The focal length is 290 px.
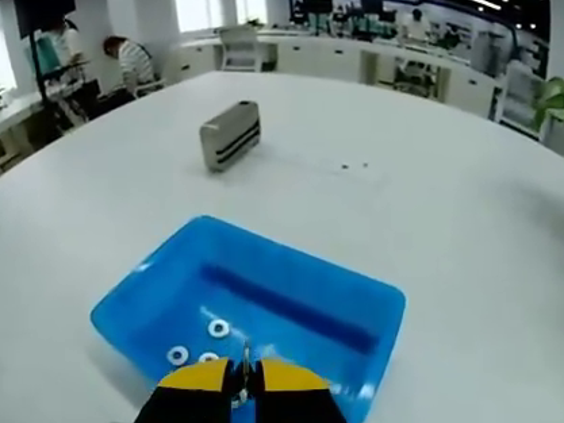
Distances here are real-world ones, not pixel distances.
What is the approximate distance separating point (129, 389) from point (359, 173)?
1.168 feet

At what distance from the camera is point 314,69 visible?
2350 millimetres

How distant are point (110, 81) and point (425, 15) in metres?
4.90

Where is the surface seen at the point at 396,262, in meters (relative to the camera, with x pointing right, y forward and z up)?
(0.110, 0.254, -0.047)

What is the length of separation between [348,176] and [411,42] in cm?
505.5

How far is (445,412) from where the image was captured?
5.50 inches

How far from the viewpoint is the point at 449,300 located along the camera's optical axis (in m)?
0.22

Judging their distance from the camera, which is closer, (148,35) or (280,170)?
(280,170)

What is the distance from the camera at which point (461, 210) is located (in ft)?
1.05

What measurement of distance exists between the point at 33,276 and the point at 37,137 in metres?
2.51

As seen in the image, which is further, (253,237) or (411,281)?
(411,281)

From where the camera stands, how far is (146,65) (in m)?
1.81

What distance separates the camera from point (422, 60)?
213.5 centimetres

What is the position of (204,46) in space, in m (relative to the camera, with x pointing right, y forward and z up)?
(-0.777, 2.664, 1.813)

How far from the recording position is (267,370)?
0.09m

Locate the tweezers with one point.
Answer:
(245,352)

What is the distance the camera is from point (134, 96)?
179.4 cm

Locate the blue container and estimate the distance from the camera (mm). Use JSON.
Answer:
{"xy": [333, 306], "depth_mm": 193}

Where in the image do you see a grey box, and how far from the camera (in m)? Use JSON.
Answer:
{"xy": [231, 134], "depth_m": 0.369}

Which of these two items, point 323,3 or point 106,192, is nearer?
point 106,192
